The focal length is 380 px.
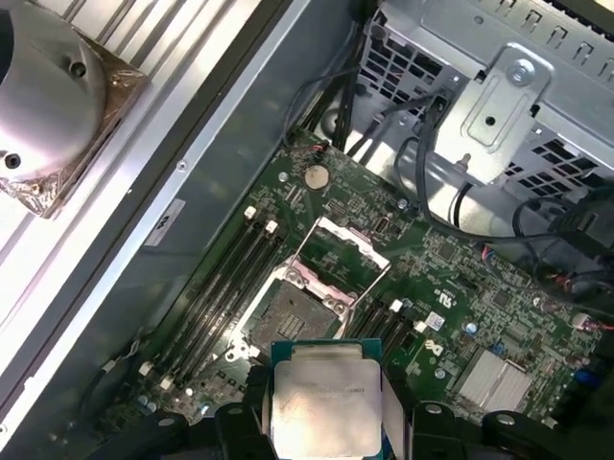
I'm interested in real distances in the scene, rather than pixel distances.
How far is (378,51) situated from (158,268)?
0.213 m

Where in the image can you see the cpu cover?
(355, 241)

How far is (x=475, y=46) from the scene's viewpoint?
0.238 meters

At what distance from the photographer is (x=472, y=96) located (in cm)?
23.5

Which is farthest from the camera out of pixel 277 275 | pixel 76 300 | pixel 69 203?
pixel 69 203

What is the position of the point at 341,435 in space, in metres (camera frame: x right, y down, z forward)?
(0.014, 0.080, 0.150)

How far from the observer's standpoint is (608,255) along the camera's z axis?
243mm

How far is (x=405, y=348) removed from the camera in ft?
0.950

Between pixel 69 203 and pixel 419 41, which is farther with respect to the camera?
pixel 69 203

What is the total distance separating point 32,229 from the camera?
1.128 feet

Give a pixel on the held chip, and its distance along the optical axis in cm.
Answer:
(323, 403), 15.1 cm

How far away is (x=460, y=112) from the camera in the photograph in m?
0.235

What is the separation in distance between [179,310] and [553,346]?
304mm

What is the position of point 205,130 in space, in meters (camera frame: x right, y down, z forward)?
(-0.044, -0.046, 0.169)

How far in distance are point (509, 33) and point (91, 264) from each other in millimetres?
273

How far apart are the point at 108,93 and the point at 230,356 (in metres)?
0.254

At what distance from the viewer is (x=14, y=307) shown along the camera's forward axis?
1.114ft

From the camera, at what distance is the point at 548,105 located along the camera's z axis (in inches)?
9.30

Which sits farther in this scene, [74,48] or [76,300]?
[74,48]
